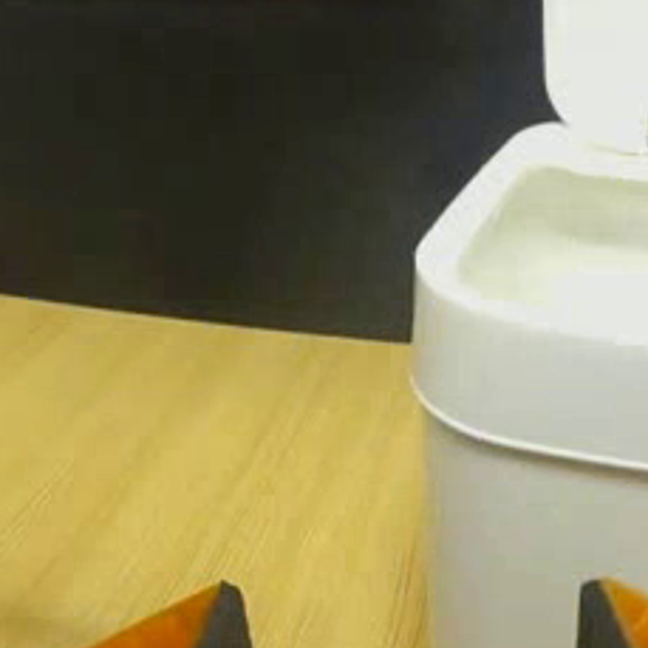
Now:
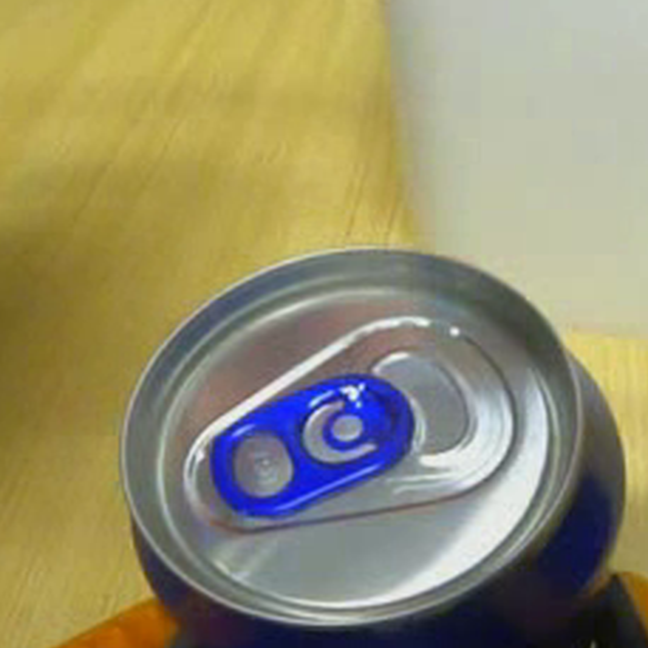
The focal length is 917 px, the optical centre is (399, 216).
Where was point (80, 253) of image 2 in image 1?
out of view
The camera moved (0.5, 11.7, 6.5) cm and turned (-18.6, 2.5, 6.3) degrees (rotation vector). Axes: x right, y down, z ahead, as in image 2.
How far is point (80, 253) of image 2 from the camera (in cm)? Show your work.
Same point in image 1: out of view, so can't triangulate
Estimated depth ≈ 33.6 cm
